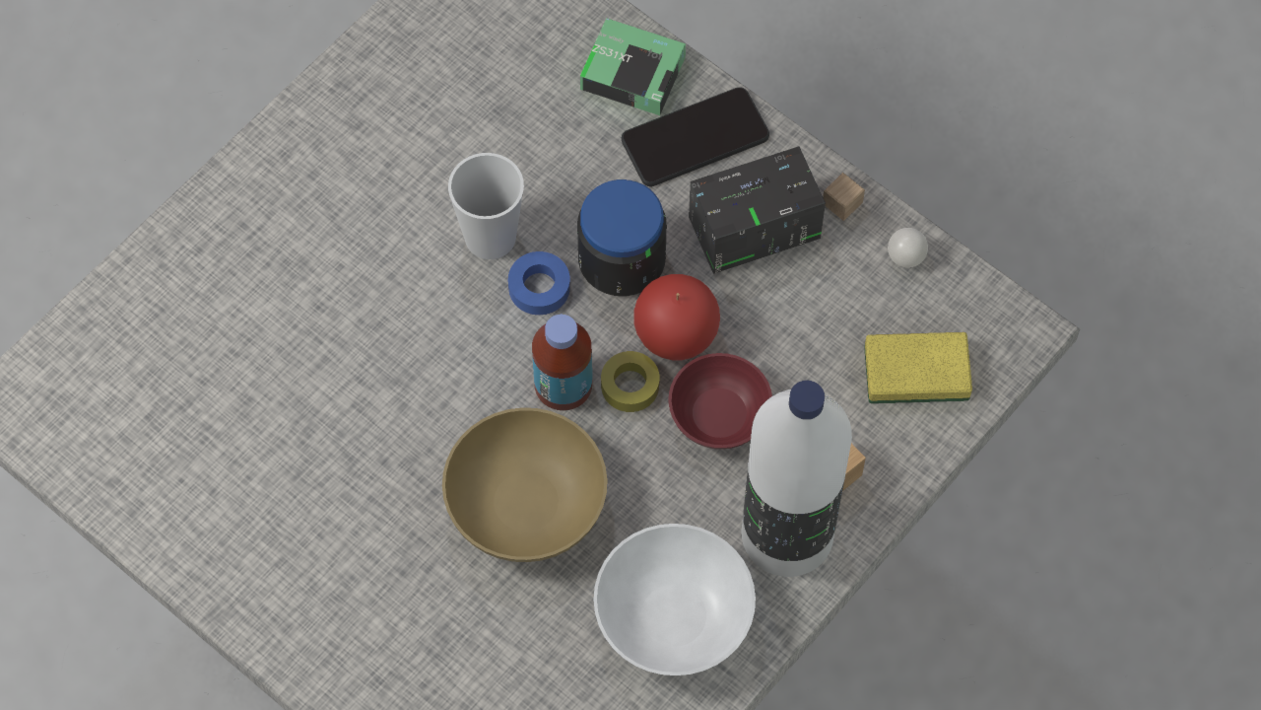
What's the range from the camera to the bottle near <795, 479>? In feet, please. Approximately 8.0 ft
What's the camera's distance to the box near <632, 66>? In feet, please. Approximately 9.3 ft
How far away does the block near <843, 196> sit from the point where this was shot? In feet, please. Approximately 9.1 ft
